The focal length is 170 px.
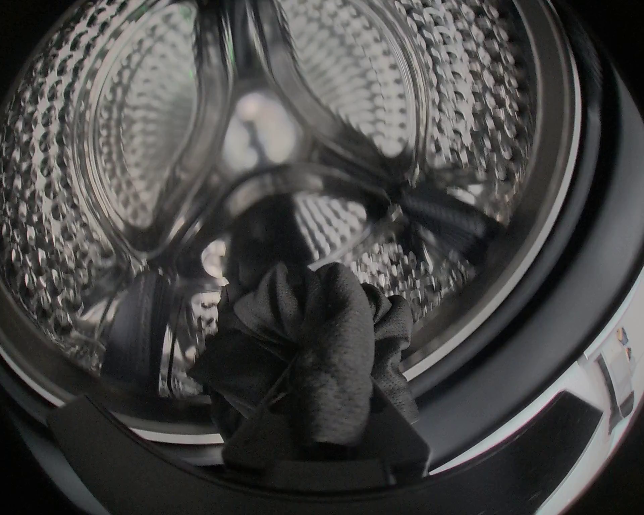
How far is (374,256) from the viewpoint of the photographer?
0.298 metres

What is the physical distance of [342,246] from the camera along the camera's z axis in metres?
0.302

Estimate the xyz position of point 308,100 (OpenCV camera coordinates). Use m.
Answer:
(-0.015, -0.170, 0.149)

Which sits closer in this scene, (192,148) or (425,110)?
(192,148)

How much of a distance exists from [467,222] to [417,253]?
0.100 meters

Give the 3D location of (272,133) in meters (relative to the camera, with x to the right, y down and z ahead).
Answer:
(-0.054, -0.137, 0.164)

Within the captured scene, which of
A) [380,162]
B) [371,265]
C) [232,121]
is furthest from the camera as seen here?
[371,265]

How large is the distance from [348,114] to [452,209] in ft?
0.576

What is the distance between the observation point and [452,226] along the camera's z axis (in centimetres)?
18.8

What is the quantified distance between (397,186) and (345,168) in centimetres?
11.2

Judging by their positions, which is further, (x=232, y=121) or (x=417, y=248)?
(x=417, y=248)

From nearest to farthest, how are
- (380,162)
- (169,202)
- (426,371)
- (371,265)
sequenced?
(426,371), (169,202), (380,162), (371,265)

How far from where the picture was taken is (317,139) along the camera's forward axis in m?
0.184

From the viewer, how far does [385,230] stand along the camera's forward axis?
309 mm

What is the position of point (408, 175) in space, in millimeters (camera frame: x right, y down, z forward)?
(151, -143, 267)

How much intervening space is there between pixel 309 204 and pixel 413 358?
22.0cm

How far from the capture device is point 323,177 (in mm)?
225

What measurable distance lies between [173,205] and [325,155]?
0.667 feet

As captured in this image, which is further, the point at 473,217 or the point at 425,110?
the point at 425,110

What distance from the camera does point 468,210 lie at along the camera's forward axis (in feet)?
0.544

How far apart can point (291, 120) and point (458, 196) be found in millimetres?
226

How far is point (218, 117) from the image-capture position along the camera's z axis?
5.14 inches

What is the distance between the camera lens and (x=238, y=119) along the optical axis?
0.460 feet
